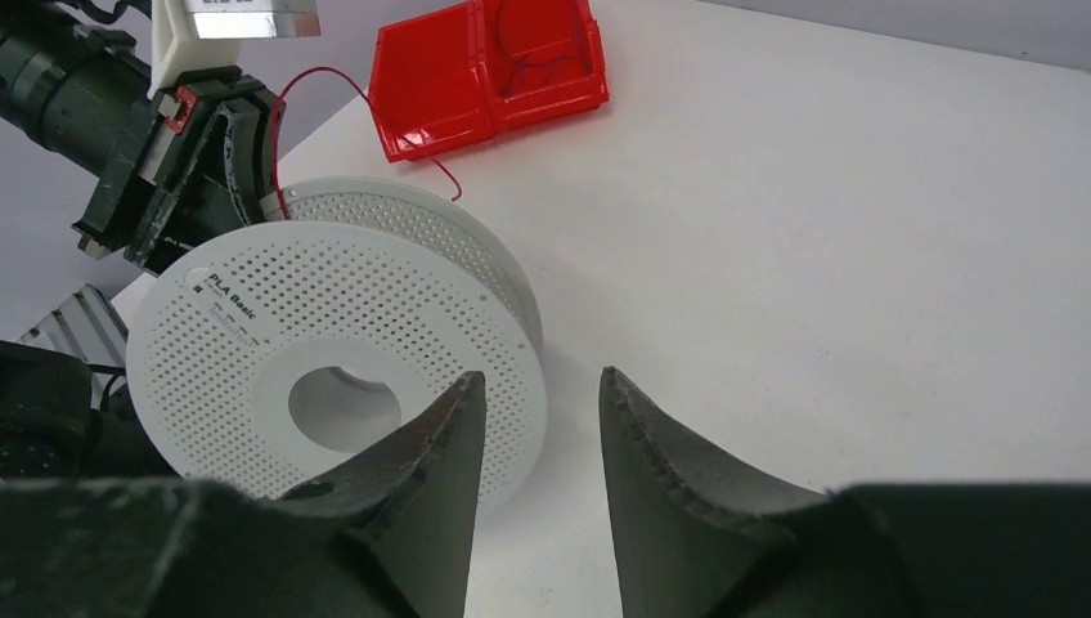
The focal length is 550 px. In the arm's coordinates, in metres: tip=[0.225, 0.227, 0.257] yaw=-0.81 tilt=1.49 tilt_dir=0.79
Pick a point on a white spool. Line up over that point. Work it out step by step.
White spool: at (286, 366)
Spot straight below the gripper: (644, 549)
Error right in the picture ≈ -0.134 m
Error up in the picture ≈ 0.049 m
Picture right, in the arm's axes = (cos(yaw), sin(yaw)) = (cos(-0.81), sin(-0.81)) = (0.689, -0.724)
Picture up, in the arm's axes = (-sin(yaw), cos(yaw)) = (0.724, 0.689)
Move = error right · picture right + error up · picture up = -0.134 · (0.689, -0.724) + 0.049 · (0.724, 0.689) = (-0.057, 0.131) m
Target = tip + move = (0.225, 0.227) + (-0.057, 0.131) = (0.168, 0.358) m
Distance to move = √((-0.057)² + 0.131²) = 0.143 m
Lined up to begin with (within 0.02 m)? 0.143 ≥ 0.02, so no
